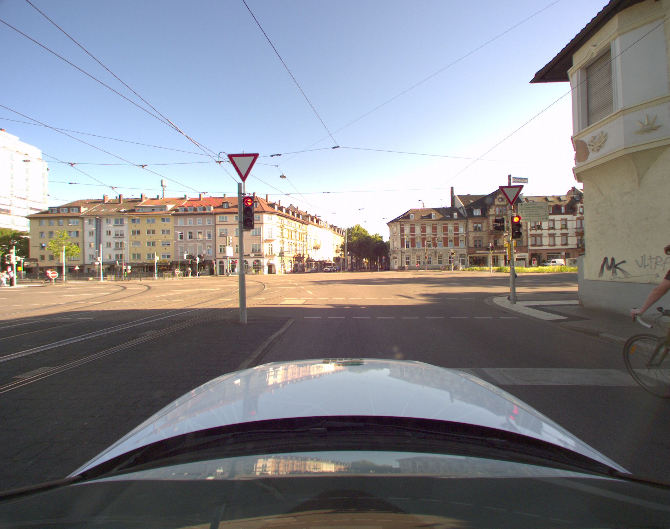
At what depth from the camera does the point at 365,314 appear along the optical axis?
24.1ft

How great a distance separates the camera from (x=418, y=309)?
26.9 ft

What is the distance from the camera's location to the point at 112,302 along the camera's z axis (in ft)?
35.3

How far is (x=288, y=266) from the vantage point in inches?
2580

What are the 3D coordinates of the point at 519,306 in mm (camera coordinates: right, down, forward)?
(5945, 1429, 8274)

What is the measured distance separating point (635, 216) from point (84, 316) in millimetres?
15419

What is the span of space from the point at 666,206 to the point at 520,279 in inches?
621

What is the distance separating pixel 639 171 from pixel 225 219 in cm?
6302

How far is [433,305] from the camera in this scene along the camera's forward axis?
29.3 feet

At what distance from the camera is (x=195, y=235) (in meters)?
58.4

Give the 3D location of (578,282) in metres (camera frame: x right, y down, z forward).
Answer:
(7.28, 0.60, 7.65)

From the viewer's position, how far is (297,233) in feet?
231

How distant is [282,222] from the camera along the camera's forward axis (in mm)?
62805

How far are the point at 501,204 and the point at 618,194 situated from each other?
5894 cm

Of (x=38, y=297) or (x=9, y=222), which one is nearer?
(x=38, y=297)

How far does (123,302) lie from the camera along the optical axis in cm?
1087

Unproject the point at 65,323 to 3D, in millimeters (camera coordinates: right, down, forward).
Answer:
(-7312, 1594, 6679)

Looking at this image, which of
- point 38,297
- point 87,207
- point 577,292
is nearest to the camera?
point 577,292

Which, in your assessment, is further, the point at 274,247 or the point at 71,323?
the point at 274,247

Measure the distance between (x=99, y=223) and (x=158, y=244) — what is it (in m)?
14.6

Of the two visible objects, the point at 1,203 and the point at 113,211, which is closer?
the point at 113,211

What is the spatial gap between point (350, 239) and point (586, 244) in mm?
61313

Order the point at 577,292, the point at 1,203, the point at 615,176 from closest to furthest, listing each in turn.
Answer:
1. the point at 615,176
2. the point at 577,292
3. the point at 1,203
